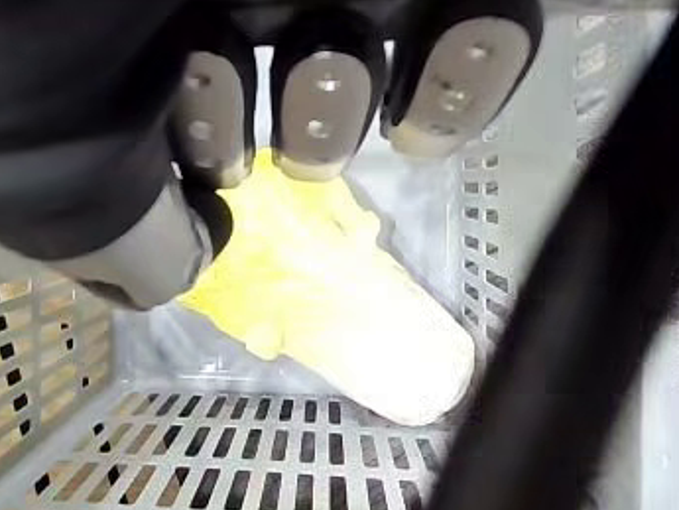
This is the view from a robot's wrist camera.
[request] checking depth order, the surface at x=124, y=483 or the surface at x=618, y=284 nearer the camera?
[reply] the surface at x=618, y=284
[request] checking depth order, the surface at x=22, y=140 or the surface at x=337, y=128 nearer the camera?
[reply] the surface at x=22, y=140
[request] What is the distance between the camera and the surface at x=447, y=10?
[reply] 3.1 inches
